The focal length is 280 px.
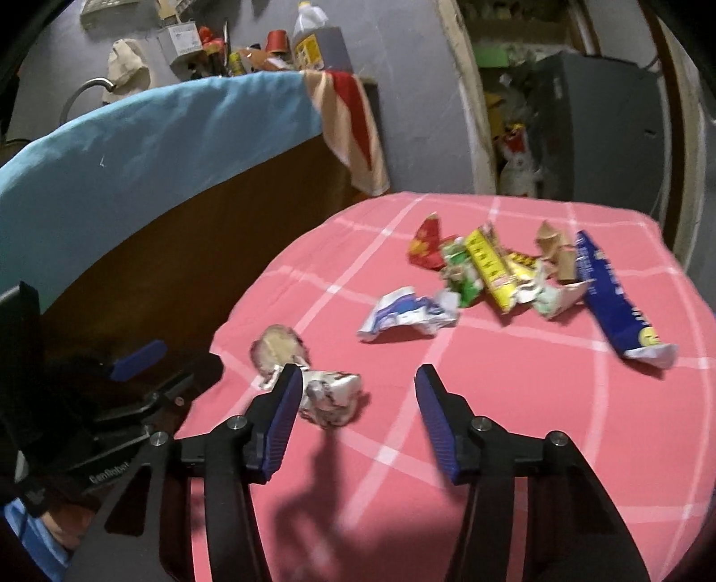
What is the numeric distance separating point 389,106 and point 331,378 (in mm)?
688

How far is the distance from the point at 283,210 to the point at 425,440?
1.074 feet

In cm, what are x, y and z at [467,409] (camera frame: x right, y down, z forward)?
(3.9, 3.9, 8.4)

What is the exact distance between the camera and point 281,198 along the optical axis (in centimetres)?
34.4

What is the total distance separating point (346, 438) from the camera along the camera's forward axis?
13.9 centimetres

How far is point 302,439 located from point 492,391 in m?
0.112

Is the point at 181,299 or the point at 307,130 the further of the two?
the point at 307,130

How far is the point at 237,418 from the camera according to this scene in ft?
0.253

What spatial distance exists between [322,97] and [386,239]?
290 millimetres

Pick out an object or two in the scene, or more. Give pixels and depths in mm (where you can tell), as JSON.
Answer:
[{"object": "light blue cloth", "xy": [157, 134], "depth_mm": 166}, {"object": "long blue packet", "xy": [613, 296]}, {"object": "yellow wrapper", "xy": [488, 264], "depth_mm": 176}, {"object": "crumpled silver wrapper", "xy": [334, 394], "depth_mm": 132}, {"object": "beige round wrapper", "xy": [278, 352], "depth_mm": 180}, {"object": "red packet", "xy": [425, 244], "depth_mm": 230}]

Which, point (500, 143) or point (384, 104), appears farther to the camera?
point (500, 143)

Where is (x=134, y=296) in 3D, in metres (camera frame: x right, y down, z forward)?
(-0.198, -0.002, 0.189)

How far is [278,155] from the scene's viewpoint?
318 millimetres

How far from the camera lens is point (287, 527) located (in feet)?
0.337

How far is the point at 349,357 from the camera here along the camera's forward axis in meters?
0.180

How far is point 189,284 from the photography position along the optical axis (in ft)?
0.790

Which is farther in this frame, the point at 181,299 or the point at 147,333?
the point at 181,299

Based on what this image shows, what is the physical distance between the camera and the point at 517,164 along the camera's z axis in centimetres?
118.4
